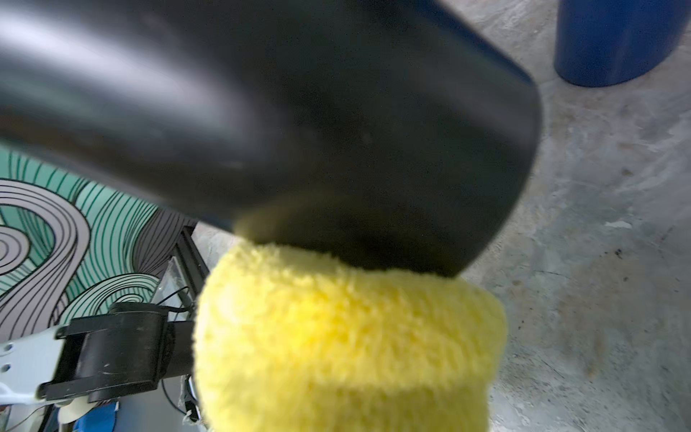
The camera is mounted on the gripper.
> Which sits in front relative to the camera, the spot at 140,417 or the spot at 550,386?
the spot at 550,386
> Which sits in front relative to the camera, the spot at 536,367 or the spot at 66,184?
the spot at 536,367
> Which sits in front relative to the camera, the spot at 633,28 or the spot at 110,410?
the spot at 633,28
